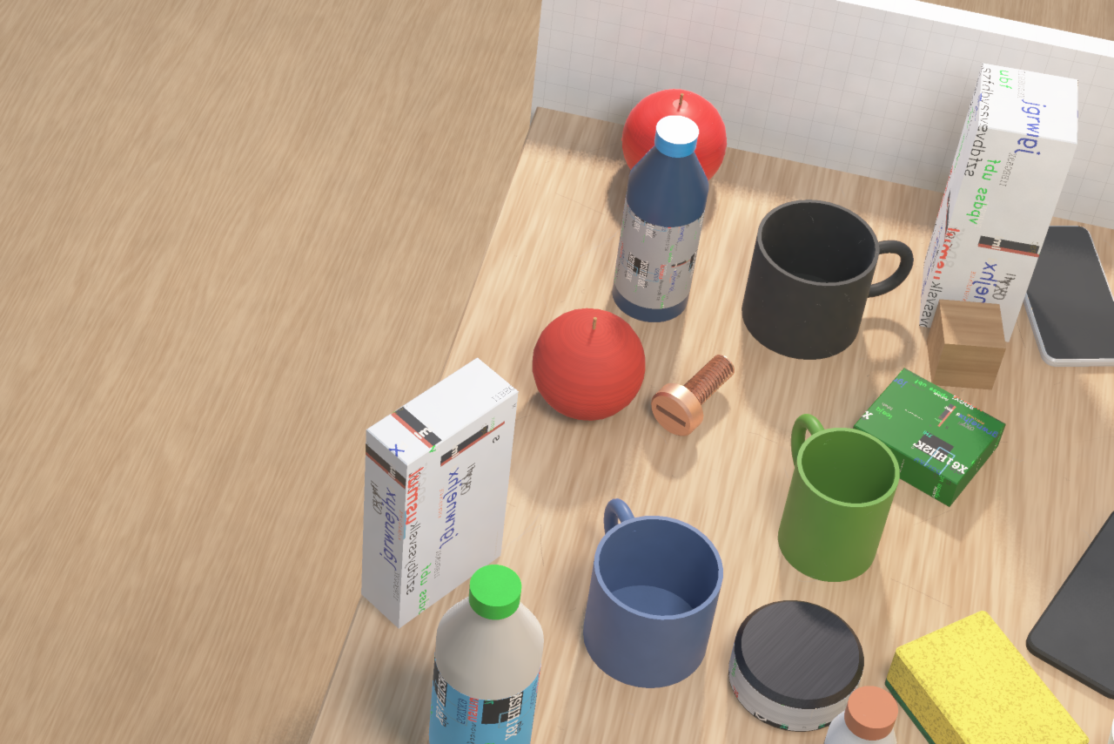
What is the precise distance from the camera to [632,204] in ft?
5.17

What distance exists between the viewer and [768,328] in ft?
5.33

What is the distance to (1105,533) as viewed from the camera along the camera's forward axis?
153.2cm

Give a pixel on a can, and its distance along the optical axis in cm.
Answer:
[795, 665], 140.0 cm

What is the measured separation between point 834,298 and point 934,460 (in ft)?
0.46

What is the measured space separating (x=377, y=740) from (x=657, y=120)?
0.57 meters

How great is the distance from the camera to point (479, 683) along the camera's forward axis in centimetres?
127.0

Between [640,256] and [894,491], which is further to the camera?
[640,256]

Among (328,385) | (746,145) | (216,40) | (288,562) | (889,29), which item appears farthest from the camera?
(216,40)

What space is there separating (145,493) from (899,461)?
1076mm

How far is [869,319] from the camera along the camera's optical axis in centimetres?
166.7

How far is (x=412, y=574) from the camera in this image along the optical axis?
55.24 inches

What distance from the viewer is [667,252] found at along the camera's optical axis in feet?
5.22

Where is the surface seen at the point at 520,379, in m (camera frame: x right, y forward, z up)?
(-0.027, 1.595, -0.005)

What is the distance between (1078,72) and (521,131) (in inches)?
47.73

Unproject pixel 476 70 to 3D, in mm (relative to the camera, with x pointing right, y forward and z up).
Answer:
(-107, 2898, 401)

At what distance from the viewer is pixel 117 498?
2363 millimetres

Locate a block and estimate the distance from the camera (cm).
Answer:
(965, 344), 159.3 cm

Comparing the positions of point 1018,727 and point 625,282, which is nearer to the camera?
point 1018,727
